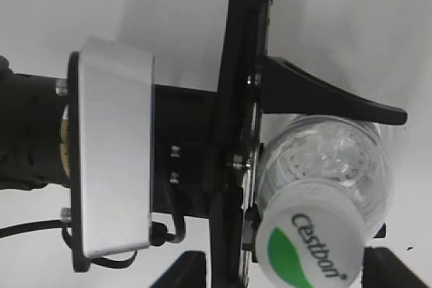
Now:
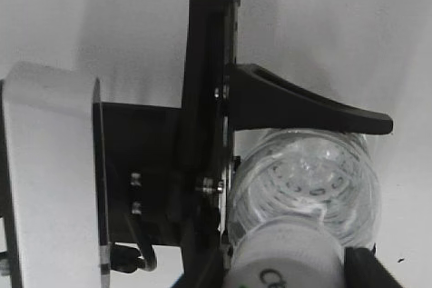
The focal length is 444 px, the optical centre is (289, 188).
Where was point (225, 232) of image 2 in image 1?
[249, 208]
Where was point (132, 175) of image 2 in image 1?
[172, 148]
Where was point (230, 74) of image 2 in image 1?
[261, 64]
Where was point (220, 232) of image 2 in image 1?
[244, 210]
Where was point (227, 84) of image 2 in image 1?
[259, 73]
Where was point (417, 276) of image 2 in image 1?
[423, 266]
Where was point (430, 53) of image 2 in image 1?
out of view
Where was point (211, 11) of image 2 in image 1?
[248, 7]
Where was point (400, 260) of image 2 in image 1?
[409, 248]
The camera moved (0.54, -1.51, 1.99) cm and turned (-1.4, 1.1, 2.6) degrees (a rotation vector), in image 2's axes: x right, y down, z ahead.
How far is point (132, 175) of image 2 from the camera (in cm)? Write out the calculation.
Match in image 1: (172, 148)
Lens distortion: small
Without the rotation = (172, 148) rotated by (1.4, -1.1, -2.6) degrees = (161, 142)
Parallax in y = 142 - 175 = -33 px
Pixels from centre = 142 - 188 = -46 px
Depth = (focal length * move down - pixels from centre * move ahead) / parallax = (444 * (-1.51) - (-46) * 1.99) / (-33) = (-670.44 - (-91.54)) / (-33) = -578.9 / (-33) = 17.5 cm
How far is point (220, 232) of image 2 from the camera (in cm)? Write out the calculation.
Match in image 1: (244, 210)
Lens distortion: small
Without the rotation = (244, 210) rotated by (1.4, -1.1, -2.6) degrees = (236, 201)
Parallax in y = 201 - 232 = -31 px
Pixels from centre = 201 - 188 = 13 px
Depth = (focal length * move down - pixels from centre * move ahead) / parallax = (444 * (-1.51) - 13 * 1.99) / (-31) = (-670.44 - 25.87) / (-31) = -696.31 / (-31) = 22.5 cm
